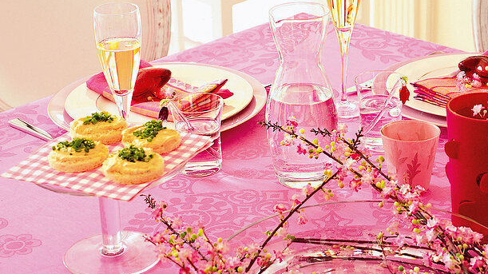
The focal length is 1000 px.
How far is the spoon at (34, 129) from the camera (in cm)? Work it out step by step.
Edge pixels: (9, 120), (52, 139)
Actual span across the line of sight ~ 6.6 cm
Apparent span = sqrt((52 - 9)**2 + (139 - 120)**2) = 47 px
Distance = focal length * actual span / apparent span = 1000 * 6.6 / 47 = 140.4 cm
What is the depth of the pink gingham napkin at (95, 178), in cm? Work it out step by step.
Edge pixels: (1, 175), (184, 165)
Actual span across the line of sight ~ 17.9 cm
Apparent span = sqrt((184 - 1)**2 + (175 - 165)**2) = 183 px
Distance = focal length * actual span / apparent span = 1000 * 17.9 / 183 = 97.8 cm
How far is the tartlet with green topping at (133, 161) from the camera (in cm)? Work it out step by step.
Edge pixels: (101, 168), (163, 160)
Actual span across the line of sight ~ 6.1 cm
Apparent span = sqrt((163 - 101)**2 + (168 - 160)**2) = 63 px
Distance = focal length * actual span / apparent span = 1000 * 6.1 / 63 = 96.8 cm
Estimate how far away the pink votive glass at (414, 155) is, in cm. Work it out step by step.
Edge pixels: (412, 119), (412, 187)
Actual span across the line of sight ~ 8.1 cm
Apparent span = 187 - 119 = 68 px
Distance = focal length * actual span / apparent span = 1000 * 8.1 / 68 = 119.1 cm
